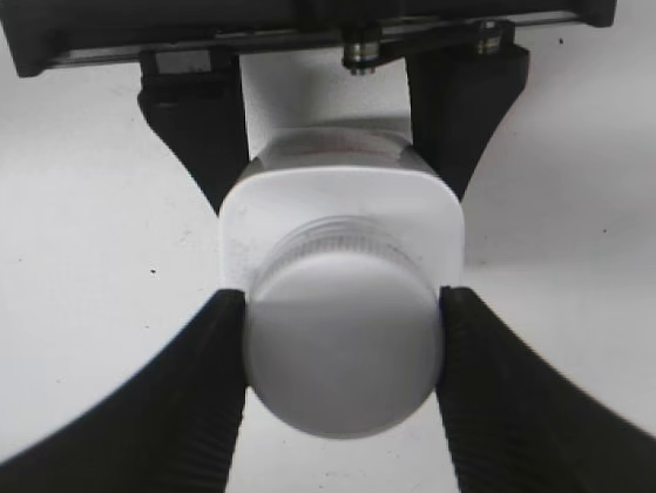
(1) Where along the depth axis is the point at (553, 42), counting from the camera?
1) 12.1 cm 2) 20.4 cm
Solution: 2
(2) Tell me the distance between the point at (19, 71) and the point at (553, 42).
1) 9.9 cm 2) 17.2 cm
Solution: 2
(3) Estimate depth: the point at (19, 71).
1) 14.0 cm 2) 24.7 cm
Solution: 1
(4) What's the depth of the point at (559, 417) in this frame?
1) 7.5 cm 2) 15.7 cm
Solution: 1
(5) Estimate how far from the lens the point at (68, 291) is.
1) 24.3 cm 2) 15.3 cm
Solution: 1
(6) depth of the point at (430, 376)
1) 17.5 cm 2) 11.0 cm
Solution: 2
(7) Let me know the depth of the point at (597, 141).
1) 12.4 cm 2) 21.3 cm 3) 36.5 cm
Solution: 2
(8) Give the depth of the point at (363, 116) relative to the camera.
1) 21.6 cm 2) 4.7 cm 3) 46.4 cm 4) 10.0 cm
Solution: 1
